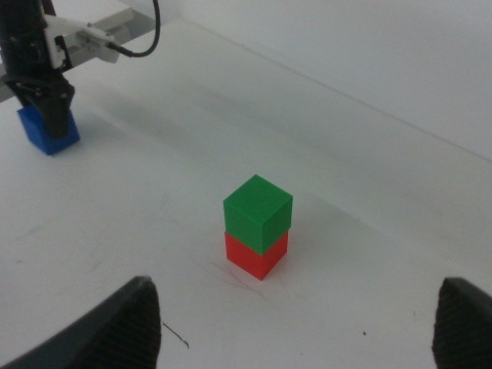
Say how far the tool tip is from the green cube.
Approx. 334 mm
